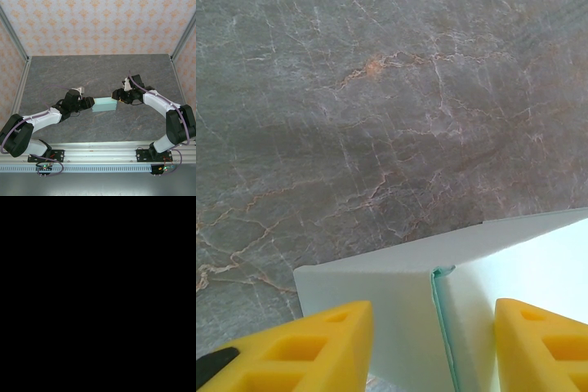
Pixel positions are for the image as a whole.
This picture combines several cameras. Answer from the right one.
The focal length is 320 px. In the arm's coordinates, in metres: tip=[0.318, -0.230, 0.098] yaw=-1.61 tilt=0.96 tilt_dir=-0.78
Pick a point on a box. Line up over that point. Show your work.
Box: at (521, 270)
Spot straight below the gripper: (431, 315)
Error right in the picture: about 0.032 m
Error up in the picture: about 0.012 m
Picture right, in the arm's axes = (cos(yaw), sin(yaw)) = (cos(-1.61), sin(-1.61)) = (-0.039, -0.999)
Picture up, in the arm's axes = (-sin(yaw), cos(yaw)) = (0.999, -0.039)
Move = error right * picture right + error up * picture up = 0.032 * (-0.039, -0.999) + 0.012 * (0.999, -0.039) = (0.011, -0.032) m
Goal = tip + move = (0.318, -0.230) + (0.011, -0.032) = (0.329, -0.262) m
Length of the move = sqrt(0.011^2 + (-0.032)^2) = 0.034 m
Lined up already (within 0.02 m)? 0.034 >= 0.02, so no
